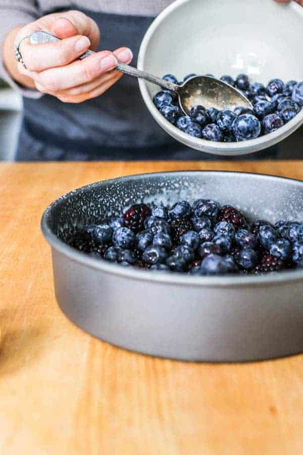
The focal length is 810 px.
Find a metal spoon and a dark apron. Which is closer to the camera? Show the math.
Metal spoon: pixel (184, 91), depth: about 67.5 cm
Dark apron: pixel (103, 116), depth: about 86.1 cm
Comparison: 67.5 < 86.1
Closer to the camera: metal spoon
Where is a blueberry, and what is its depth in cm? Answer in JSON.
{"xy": [217, 265], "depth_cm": 48.8}
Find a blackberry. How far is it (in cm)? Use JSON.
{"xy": [269, 264], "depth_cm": 53.3}
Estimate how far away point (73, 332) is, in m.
0.505
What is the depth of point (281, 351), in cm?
48.0
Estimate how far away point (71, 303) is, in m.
0.502
